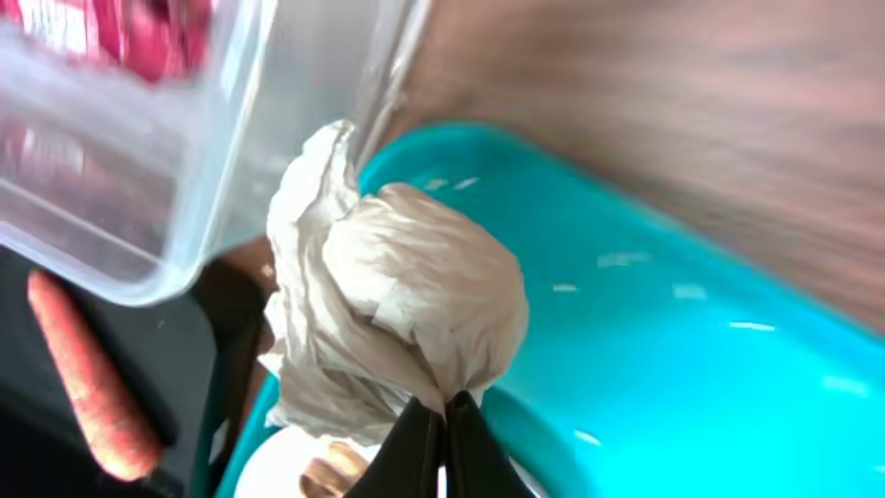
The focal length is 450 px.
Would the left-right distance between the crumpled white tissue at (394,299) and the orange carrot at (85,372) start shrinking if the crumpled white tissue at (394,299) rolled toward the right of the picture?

no

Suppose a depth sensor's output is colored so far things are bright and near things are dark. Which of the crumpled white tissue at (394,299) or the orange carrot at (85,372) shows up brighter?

the orange carrot

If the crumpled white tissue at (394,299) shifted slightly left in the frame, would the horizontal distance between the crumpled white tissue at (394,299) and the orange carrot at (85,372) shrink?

yes

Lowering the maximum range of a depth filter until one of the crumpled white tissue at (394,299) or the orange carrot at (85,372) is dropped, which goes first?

the orange carrot

